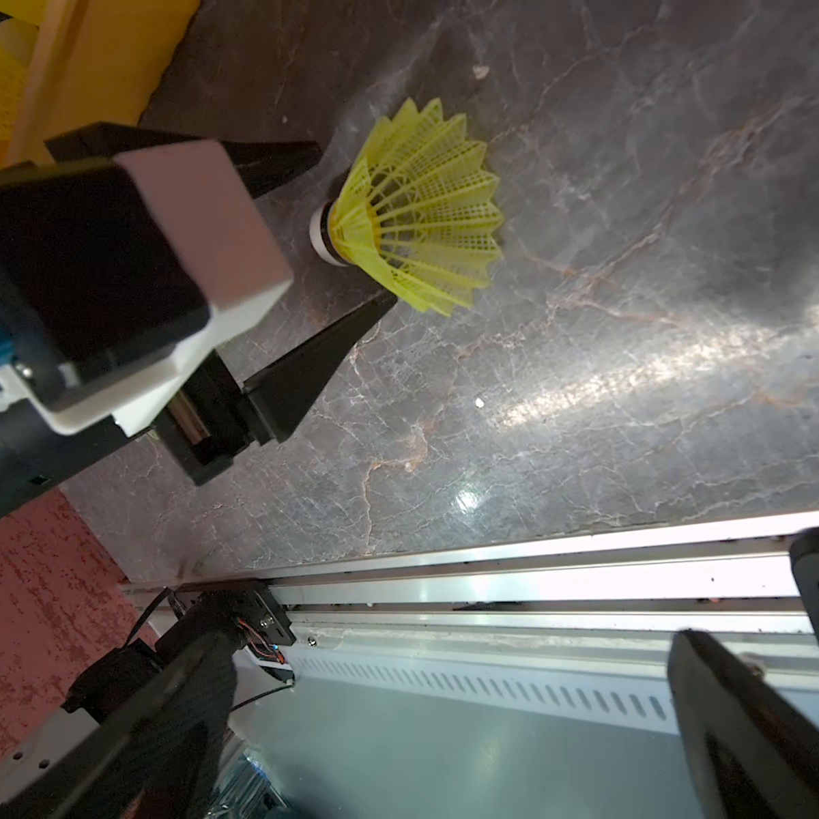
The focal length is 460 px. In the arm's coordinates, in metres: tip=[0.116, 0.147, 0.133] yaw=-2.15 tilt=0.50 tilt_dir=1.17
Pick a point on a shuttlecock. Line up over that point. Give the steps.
Shuttlecock: at (410, 220)
Where the gripper would land: (599, 381)
Error right in the image ≈ -0.084 m
Error up in the image ≈ 0.054 m
Image right, in the arm's axes = (cos(yaw), sin(yaw)) = (cos(-2.15), sin(-2.15)) = (-0.547, -0.837)
Image up, in the arm's axes = (-sin(yaw), cos(yaw)) = (0.837, -0.547)
Move = error right * image right + error up * image up = -0.084 * (-0.547, -0.837) + 0.054 * (0.837, -0.547) = (0.091, 0.041) m
Target = tip + move = (0.116, 0.147) + (0.091, 0.041) = (0.207, 0.188) m
Length of the move = sqrt(0.091^2 + 0.041^2) = 0.100 m
Lined up to begin with (within 0.02 m)? 0.100 >= 0.02, so no
